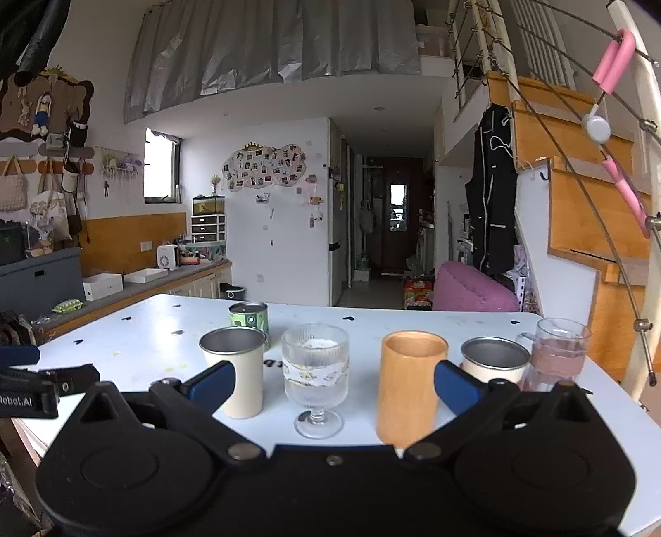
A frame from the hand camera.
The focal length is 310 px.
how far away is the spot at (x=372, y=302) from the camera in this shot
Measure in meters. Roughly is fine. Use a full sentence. Seen from the camera, the spot at (x=372, y=302) lies at a depth of 3.20 metres.
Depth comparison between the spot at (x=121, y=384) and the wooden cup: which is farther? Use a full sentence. From the camera's viewpoint, the farther of the spot at (x=121, y=384) and the wooden cup is the spot at (x=121, y=384).
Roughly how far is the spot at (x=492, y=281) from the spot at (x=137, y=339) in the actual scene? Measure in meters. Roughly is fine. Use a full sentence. A string stretched from the spot at (x=492, y=281) to the spot at (x=137, y=339) would measure 1.04 metres.
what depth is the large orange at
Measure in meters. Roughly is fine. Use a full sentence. I don't see the large orange anywhere in the frame.
